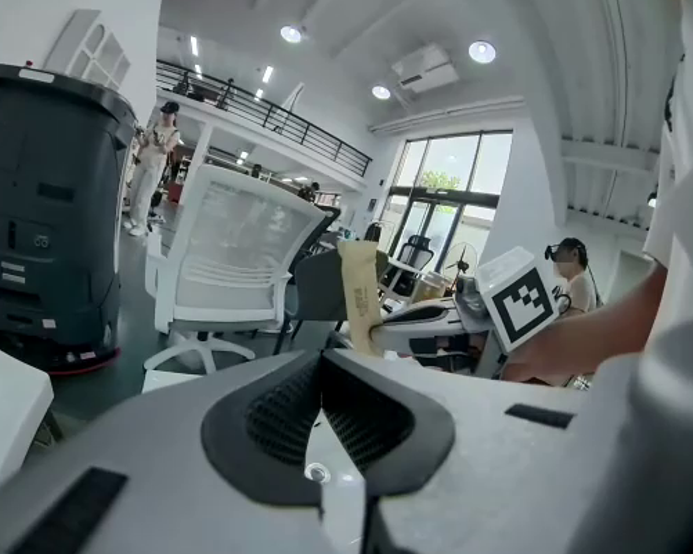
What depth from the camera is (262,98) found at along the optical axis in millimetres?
3830

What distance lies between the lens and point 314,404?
102 mm

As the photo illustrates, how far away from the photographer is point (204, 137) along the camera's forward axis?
341.0 centimetres

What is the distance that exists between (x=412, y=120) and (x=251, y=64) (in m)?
4.481

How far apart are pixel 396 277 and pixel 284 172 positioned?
5.293 metres

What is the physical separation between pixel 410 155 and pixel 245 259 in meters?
6.447

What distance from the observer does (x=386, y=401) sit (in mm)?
71

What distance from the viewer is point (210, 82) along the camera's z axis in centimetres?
311.5

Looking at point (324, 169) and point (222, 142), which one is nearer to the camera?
point (222, 142)

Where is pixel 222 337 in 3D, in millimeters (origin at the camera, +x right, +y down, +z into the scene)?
(-706, 373, 1070)

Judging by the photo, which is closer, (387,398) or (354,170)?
(387,398)

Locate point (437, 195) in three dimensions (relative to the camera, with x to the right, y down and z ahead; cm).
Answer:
(228.3, -193.5, 475.2)

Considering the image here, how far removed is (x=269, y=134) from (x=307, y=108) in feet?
4.751

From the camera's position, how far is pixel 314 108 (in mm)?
4604

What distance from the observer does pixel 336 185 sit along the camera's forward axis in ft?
20.470

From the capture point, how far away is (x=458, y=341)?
0.663 ft

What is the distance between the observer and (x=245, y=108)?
12.545ft

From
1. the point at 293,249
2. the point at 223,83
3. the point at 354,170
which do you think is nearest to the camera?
the point at 293,249

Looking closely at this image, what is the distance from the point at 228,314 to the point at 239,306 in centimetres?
5.3

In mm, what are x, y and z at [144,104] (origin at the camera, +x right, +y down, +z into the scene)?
(-2917, -2502, 1553)

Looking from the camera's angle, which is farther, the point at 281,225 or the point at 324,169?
the point at 324,169

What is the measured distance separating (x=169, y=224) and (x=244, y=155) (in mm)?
3478

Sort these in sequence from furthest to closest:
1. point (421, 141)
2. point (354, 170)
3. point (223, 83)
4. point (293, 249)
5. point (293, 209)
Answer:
point (354, 170), point (421, 141), point (223, 83), point (293, 249), point (293, 209)
